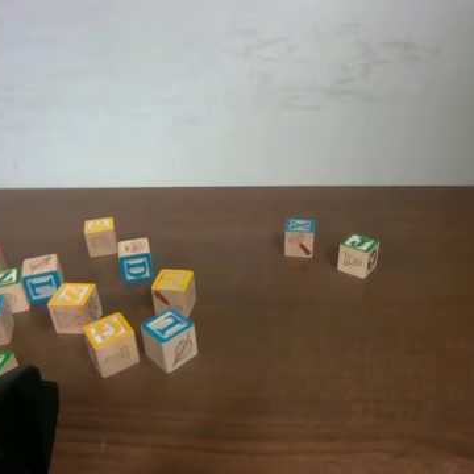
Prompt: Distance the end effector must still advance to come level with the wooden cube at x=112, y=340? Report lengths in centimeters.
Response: Approximately 18.0 cm.

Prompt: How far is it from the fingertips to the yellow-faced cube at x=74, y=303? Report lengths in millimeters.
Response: Approximately 294 mm.

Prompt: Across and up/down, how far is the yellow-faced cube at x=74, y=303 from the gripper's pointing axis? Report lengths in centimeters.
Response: 14.8 cm to the left, 12.5 cm down.

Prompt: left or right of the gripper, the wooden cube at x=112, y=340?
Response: Left.

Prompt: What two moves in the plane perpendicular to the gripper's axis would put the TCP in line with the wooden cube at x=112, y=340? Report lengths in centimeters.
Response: 10.4 cm to the left, 12.8 cm down.

